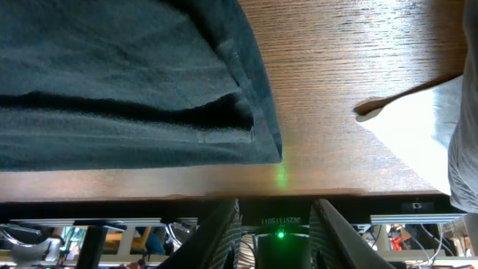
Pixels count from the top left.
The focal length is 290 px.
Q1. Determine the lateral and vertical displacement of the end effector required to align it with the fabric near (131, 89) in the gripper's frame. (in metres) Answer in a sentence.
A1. Shift 0.063 meters to the left and 0.026 meters up.

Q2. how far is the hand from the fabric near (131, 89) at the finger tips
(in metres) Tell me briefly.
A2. 0.082 meters.

